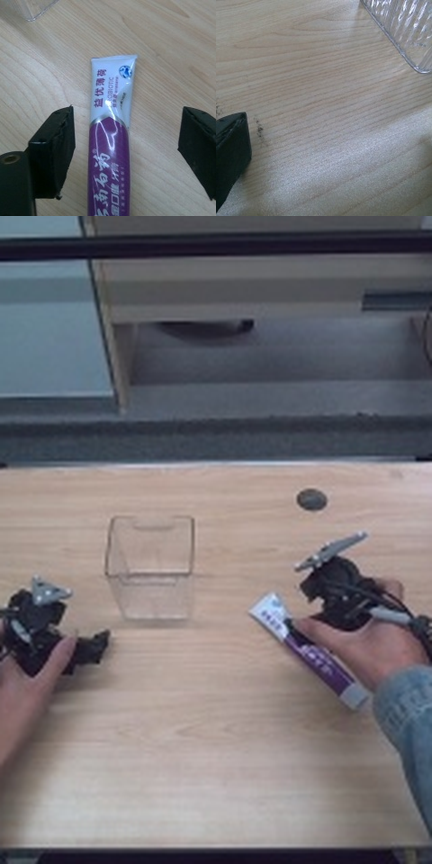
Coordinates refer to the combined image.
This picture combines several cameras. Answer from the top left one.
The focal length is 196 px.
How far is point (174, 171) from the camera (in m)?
0.17
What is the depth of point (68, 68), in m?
0.20
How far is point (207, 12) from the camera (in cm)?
22.5
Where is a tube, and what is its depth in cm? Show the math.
Pixel: (110, 135)
Opposite edges: (89, 134), (128, 136)
Size in pixels = sqrt((128 - 89)^2 + (136 - 134)^2) = 39 px
Physical size: about 3.2 cm
Distance = focal length * physical size / size in pixels = 196 * 3.2 / 39 = 16.1 cm
